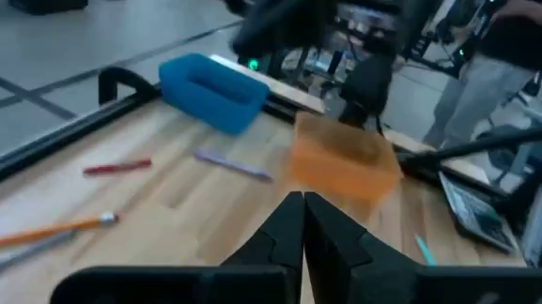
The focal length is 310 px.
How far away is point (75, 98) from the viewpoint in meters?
1.96

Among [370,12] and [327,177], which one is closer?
[370,12]

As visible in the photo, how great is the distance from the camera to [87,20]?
2.95 m

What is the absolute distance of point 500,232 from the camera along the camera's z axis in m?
0.52

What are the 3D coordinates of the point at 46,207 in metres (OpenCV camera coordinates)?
(-0.252, 0.063, 0.345)

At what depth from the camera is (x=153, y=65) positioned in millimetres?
2619

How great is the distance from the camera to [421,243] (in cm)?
46.5

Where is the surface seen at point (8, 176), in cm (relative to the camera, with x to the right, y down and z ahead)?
(-30.9, 2.9, 36.4)

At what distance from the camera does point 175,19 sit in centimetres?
363.7

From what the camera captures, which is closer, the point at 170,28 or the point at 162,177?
the point at 162,177

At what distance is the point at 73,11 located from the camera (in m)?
3.03

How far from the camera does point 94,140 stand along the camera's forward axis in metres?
0.45

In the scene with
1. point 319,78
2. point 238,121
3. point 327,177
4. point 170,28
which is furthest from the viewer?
point 170,28

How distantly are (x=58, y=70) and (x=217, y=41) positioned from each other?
1715mm

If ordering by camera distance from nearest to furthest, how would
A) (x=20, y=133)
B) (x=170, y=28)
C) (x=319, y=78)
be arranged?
(x=20, y=133), (x=319, y=78), (x=170, y=28)

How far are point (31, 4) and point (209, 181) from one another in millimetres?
3201

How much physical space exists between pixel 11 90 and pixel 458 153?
231.9 centimetres

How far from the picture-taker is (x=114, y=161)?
430mm

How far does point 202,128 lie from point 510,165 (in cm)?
212.2

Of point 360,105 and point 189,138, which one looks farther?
point 360,105

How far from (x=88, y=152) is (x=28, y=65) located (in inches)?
88.27

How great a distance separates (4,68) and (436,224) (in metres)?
2.58

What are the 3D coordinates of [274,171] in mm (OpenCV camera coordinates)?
(7, 32, 513)
